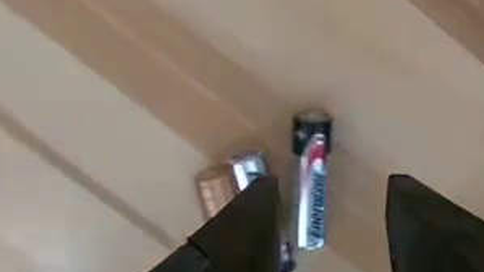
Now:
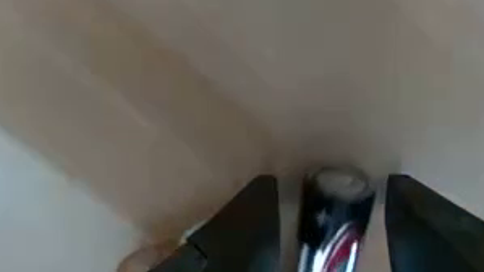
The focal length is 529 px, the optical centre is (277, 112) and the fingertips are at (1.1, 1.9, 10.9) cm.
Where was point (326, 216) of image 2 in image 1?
[303, 133]
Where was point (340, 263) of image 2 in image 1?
[316, 162]
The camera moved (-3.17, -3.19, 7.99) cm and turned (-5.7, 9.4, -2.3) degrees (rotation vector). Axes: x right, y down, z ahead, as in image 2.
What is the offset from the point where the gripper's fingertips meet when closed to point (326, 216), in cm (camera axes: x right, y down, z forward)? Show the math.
In image 1: (303, 133)
Lens distortion: small
Without the rotation = (303, 133) rotated by (5.7, -9.4, 2.3) degrees = (216, 79)
Shift in y = 79 - 216 = -137 px
Pixels from centre = 79 - 112 = -33 px
Depth = (focal length · move down - pixels from centre · move ahead) / shift = (529 · (-3.19) - (-33) · 7.99) / (-137) = (-1687.51 - (-263.67)) / (-137) = -1423.84 / (-137) = 10.4 cm
Right of the camera = (x - centre x) · depth / focal length = (326 - 277) · 10.4 / 529 = 1.0 cm
Down from the camera = (y - centre y) · depth / focal length = (216 - 112) · 10.4 / 529 = 2.0 cm
From the fingertips = (right, down, depth) - fingertips = (1.0, 2.0, 10.4) - (1.1, 1.9, 10.9) = (-0.1, 0.1, -0.5) cm
Between the fingers? yes
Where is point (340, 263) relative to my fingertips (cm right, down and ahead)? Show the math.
In image 1: (316, 162)
Lens distortion: small
Without the rotation = (316, 162) rotated by (5.7, -9.4, 2.3) degrees = (228, 109)
Shift in y = 109 - 263 = -154 px
Pixels from centre = 109 - 112 = -3 px
Depth = (focal length · move down - pixels from centre · move ahead) / shift = (529 · (-3.19) - (-3) · 7.99) / (-154) = (-1687.51 - (-23.97)) / (-154) = -1663.54 / (-154) = 10.8 cm
Right of the camera = (x - centre x) · depth / focal length = (340 - 277) · 10.8 / 529 = 1.3 cm
Down from the camera = (y - centre y) · depth / focal length = (263 - 112) · 10.8 / 529 = 3.1 cm
From the fingertips = (right, down, depth) - fingertips = (1.3, 3.1, 10.8) - (1.1, 1.9, 10.9) = (0.2, 1.2, -0.1) cm
Between the fingers? maybe
